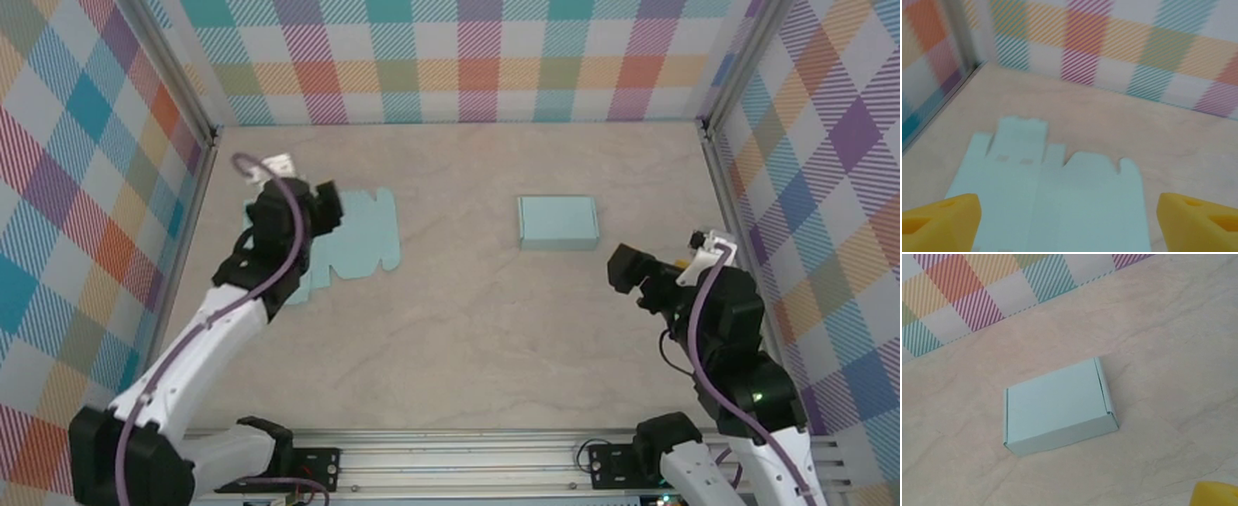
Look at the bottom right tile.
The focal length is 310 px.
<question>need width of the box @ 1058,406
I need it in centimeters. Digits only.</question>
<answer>10.9</answer>
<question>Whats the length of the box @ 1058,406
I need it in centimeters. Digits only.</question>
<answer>15.6</answer>
